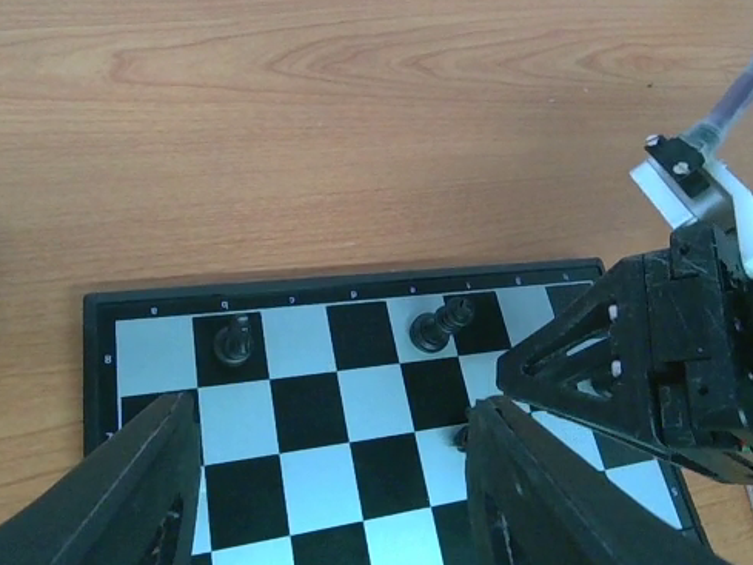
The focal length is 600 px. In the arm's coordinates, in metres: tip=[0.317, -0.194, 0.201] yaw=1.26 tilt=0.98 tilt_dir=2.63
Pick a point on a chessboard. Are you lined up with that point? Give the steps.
Chessboard: at (333, 464)
Spot straight below the gripper: (214, 507)
Gap right in the picture ≈ 0.049 m
Gap up in the picture ≈ 0.018 m
Picture right, in the arm's axes = (cos(yaw), sin(yaw)) = (cos(1.26), sin(1.26)) = (0.306, 0.952)
Picture up, in the arm's axes = (-sin(yaw), cos(yaw)) = (-0.952, 0.306)
Move = gap right · picture right + gap up · picture up = 0.049 · (0.306, 0.952) + 0.018 · (-0.952, 0.306) = (-0.002, 0.052) m
Goal = tip + move = (0.317, -0.194) + (-0.002, 0.052) = (0.315, -0.142) m
Length of the move = √((-0.002)² + 0.052²) = 0.052 m
Lined up (within 0.02 m)? 0.052 ≥ 0.02, so no
